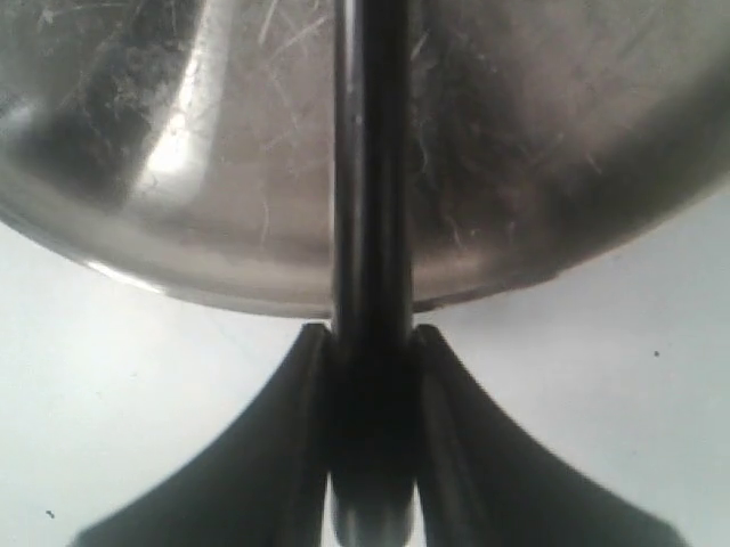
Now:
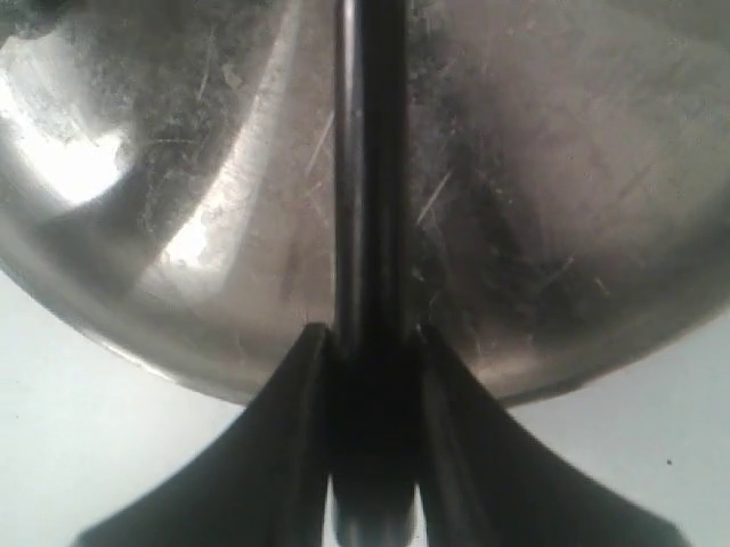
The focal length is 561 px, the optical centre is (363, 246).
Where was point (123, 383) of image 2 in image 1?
[77, 290]
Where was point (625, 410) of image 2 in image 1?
[613, 296]
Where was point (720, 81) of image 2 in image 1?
out of view
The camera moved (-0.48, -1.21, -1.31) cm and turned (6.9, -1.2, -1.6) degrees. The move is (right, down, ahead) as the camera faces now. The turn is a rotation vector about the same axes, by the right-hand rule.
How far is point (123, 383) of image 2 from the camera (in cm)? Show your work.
In image 1: (77, 290)
Lens distortion: small
Corrected for the turn = (77, 290) rotated by (-6.9, 1.2, 1.6) degrees = (85, 350)
Parallax in x = 85 - 123 = -38 px
Pixels from centre = 85 - 363 = -278 px
Depth = (focal length * move right - pixels from centre * move ahead) / parallax = (561 * (-0.48) - (-278) * (-1.31)) / (-38) = (-269.28 - 364.18) / (-38) = -633.46 / (-38) = 16.7 cm
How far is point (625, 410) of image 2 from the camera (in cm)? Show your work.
In image 1: (613, 296)
Lens distortion: small
Corrected for the turn = (613, 296) rotated by (-6.9, 1.2, 1.6) degrees = (630, 373)
Parallax in y = 373 - 410 = -37 px
Pixels from centre = 373 - 246 = 127 px
Depth = (focal length * move down - pixels from centre * move ahead) / parallax = (561 * (-1.21) - 127 * (-1.31)) / (-37) = (-678.81 - (-166.37)) / (-37) = -512.44 / (-37) = 13.8 cm
